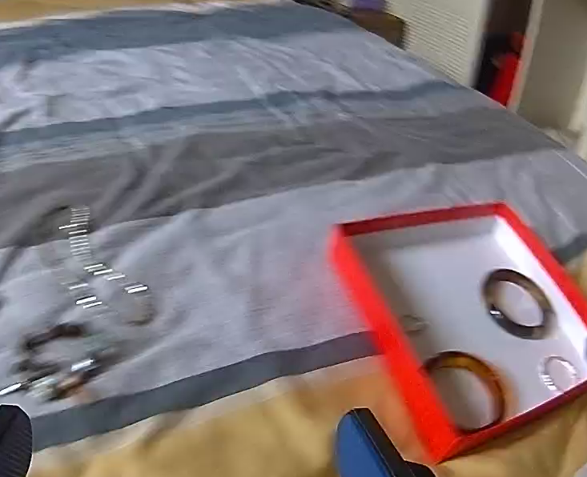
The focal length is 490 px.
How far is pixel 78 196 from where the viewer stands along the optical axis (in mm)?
463

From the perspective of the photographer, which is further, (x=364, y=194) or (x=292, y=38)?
(x=292, y=38)

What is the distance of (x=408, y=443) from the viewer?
306 mm

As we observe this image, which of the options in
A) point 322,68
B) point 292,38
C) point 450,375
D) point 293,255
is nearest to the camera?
point 450,375

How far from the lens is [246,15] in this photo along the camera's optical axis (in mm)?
1179

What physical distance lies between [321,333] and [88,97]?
0.531m

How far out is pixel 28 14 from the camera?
1.068 meters

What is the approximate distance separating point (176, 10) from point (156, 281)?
1.037 meters

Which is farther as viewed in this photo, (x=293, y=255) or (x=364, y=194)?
(x=364, y=194)

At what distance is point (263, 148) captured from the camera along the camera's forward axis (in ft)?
1.927

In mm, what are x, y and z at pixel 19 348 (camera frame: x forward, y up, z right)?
(305, -77, -192)

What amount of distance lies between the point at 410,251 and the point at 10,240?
370 millimetres

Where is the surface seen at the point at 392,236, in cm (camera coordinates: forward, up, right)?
(44.7, 0.3, 9.2)

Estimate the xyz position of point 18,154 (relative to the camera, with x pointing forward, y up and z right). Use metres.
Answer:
(0.516, 0.107, -0.321)

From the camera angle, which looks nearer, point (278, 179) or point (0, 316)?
point (0, 316)

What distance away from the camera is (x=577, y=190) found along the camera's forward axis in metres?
0.633

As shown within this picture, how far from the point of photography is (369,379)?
341 millimetres

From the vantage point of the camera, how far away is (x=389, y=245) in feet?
1.479

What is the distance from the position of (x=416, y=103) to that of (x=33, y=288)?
26.24 inches

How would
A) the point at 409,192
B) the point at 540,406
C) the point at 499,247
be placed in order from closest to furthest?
the point at 540,406 < the point at 499,247 < the point at 409,192

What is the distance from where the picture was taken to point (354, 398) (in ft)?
1.065

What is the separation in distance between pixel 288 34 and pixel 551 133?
44.98 inches

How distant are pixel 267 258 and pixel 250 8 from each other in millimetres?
1052
